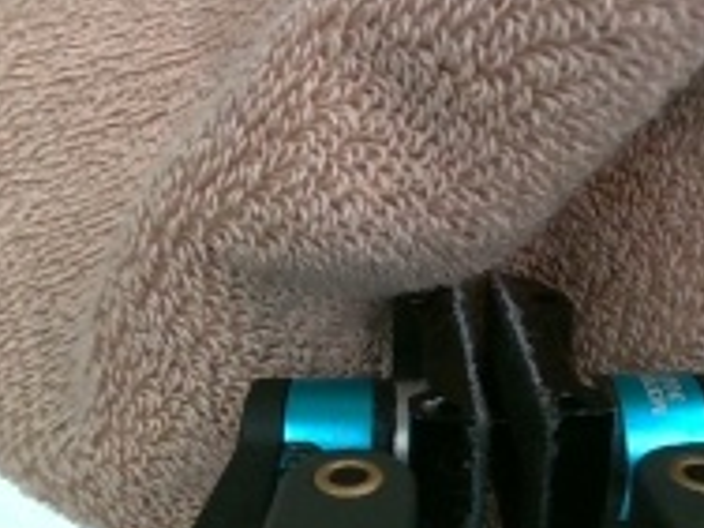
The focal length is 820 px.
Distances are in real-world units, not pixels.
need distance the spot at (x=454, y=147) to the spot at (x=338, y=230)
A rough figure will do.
19 mm

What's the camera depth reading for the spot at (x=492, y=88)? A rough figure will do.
104 mm

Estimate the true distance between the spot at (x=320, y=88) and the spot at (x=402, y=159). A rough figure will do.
22 mm

